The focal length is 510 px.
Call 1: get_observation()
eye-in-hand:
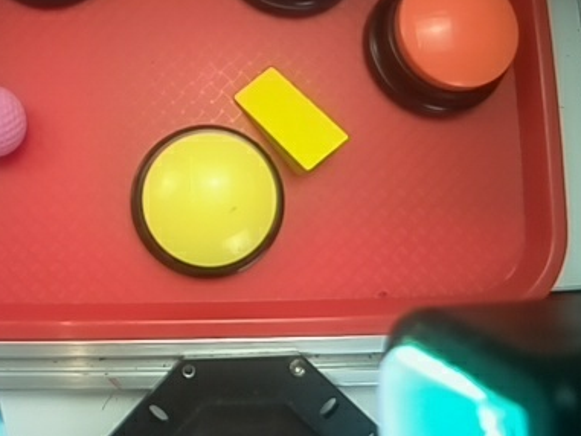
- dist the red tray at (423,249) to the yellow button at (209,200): 0.142 m
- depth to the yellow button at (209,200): 0.278 m
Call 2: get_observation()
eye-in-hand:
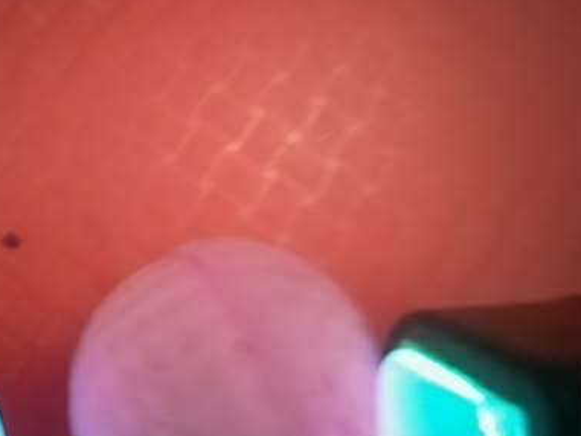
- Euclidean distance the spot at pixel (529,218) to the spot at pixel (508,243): 0.008 m
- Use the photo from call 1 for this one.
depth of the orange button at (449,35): 0.310 m
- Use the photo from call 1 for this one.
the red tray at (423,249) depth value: 0.333 m
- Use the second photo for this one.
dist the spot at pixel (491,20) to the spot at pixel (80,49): 0.094 m
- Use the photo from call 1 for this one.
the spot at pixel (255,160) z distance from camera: 0.284 m
